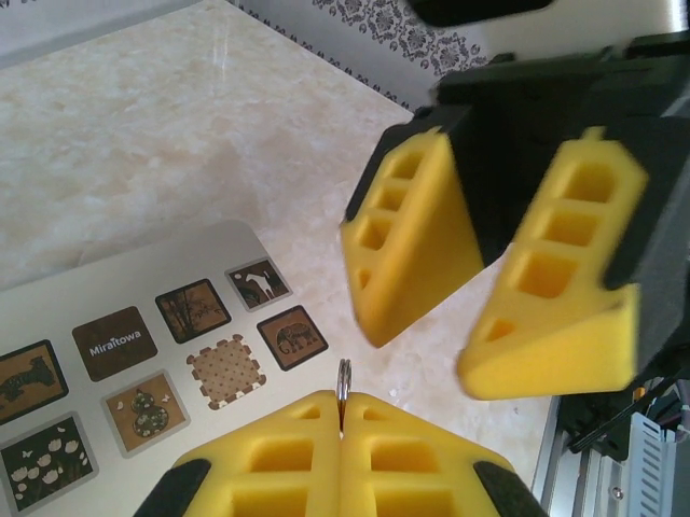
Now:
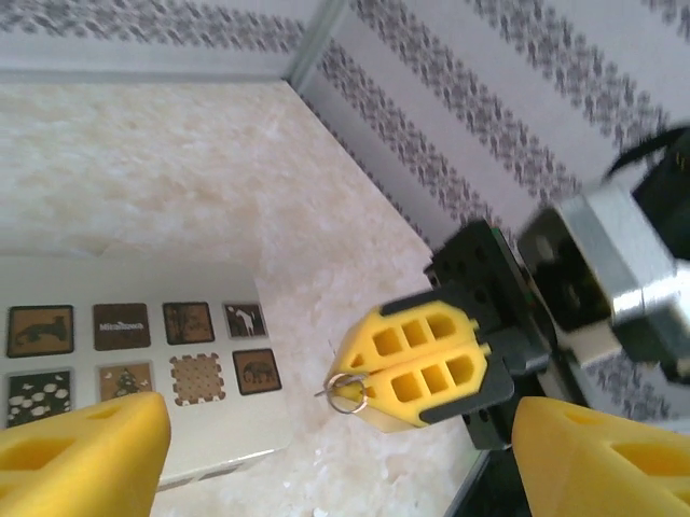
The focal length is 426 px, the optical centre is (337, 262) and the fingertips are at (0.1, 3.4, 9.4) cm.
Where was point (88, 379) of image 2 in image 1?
[98, 418]
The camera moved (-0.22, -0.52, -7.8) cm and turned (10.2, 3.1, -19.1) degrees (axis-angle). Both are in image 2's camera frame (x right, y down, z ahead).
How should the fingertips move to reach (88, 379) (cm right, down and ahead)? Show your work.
In image 1: (98, 418)
Lens distortion: small
Corrected for the turn = (98, 418) rotated by (-10.2, -3.1, 19.1) degrees = (-7, 413)
Shift in x = -7 - 88 = -95 px
Pixels from centre = -7 - 337 = -344 px
Depth = (focal length · move right - pixels from centre · move ahead) / shift = (426 · (-0.22) - (-344) · (-7.8)) / (-95) = (-93.72 - 2683.2) / (-95) = -2776.92 / (-95) = 29.2 cm
Right of the camera ≈ -17.3 cm
Down from the camera ≈ 8.2 cm
Offset = (right, down, depth) - fingertips = (-17.3, 8.2, 29.2) - (0.1, 3.4, 9.4) = (-17.4, 4.8, 19.8) cm
Between the fingers? no
